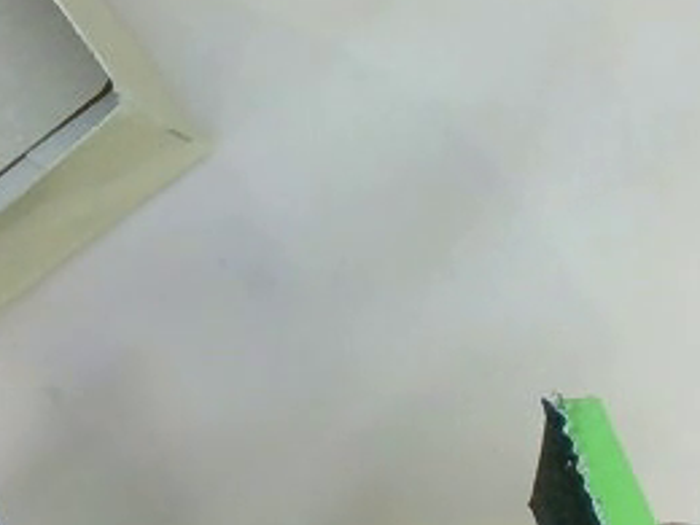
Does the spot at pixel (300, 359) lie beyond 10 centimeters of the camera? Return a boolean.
true

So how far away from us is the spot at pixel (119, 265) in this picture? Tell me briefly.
About 24.2 centimeters from the camera.

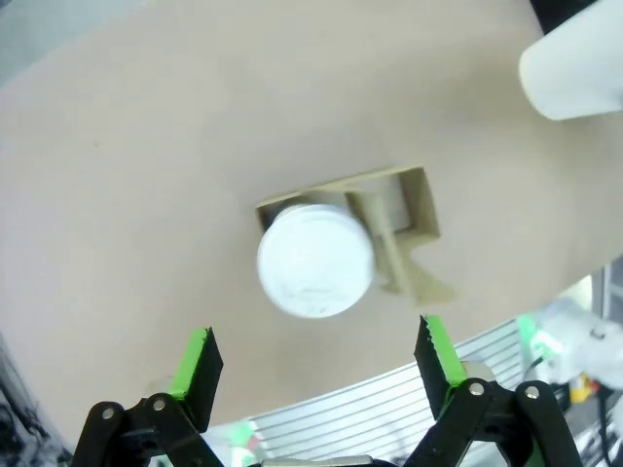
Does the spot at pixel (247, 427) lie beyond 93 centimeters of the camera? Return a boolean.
false

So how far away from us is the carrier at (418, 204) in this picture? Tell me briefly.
About 43.5 centimeters from the camera.

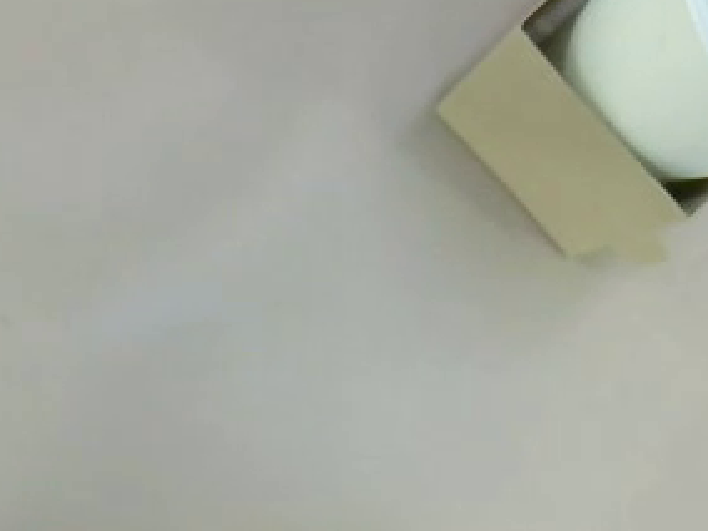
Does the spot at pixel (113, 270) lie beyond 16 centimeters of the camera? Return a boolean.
true

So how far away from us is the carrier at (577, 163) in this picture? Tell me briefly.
About 31.1 centimeters from the camera.

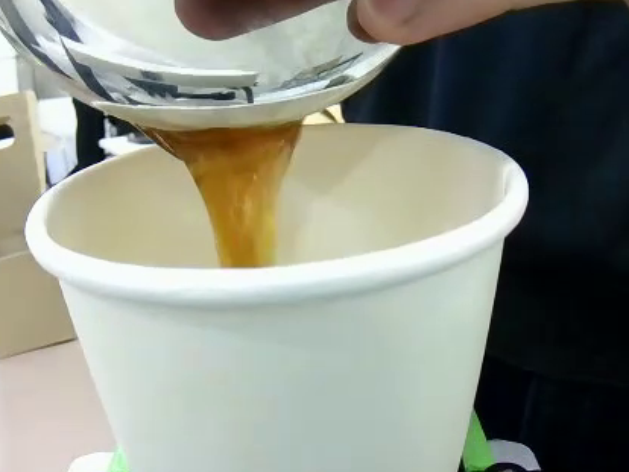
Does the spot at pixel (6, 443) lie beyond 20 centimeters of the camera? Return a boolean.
true

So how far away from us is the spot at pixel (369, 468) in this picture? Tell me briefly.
About 7.4 centimeters from the camera.

